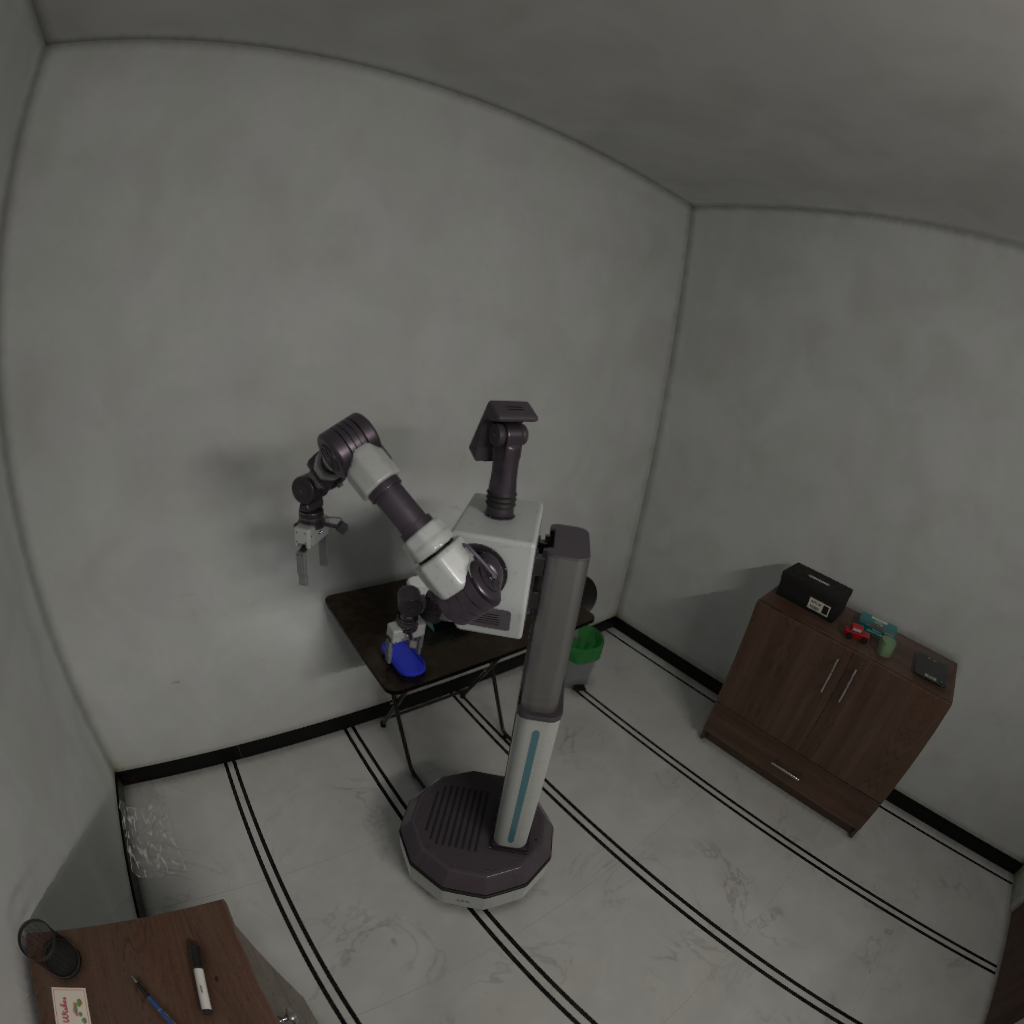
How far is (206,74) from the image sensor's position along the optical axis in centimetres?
82.8

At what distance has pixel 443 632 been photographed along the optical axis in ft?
5.491

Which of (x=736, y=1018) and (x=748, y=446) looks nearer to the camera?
(x=736, y=1018)

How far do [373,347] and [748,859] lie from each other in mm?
2498

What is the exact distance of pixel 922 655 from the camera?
59.95 inches

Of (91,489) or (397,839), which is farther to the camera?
(397,839)

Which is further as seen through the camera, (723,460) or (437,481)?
(723,460)

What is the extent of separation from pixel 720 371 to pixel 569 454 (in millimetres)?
948

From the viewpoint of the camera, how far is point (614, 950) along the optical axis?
118.2 cm

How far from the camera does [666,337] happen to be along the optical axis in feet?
8.238

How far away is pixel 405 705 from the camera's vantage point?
225.4cm

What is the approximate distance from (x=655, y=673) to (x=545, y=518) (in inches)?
48.23

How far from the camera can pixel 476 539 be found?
954mm

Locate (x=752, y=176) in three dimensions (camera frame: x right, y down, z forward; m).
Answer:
(1.060, -1.478, 1.623)

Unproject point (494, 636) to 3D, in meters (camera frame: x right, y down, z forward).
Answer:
(-0.062, 0.439, 1.692)

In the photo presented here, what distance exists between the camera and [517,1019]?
0.926m

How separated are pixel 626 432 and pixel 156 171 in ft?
7.883

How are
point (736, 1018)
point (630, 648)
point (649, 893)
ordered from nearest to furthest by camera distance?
point (736, 1018) → point (649, 893) → point (630, 648)

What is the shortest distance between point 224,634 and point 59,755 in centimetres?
78.4

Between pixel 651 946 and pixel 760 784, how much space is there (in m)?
1.057

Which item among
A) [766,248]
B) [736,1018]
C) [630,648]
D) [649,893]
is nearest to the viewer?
[736,1018]

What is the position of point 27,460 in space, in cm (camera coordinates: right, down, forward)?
(-143.4, -15.2, 93.8)

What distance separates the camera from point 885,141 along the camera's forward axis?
36.15 inches
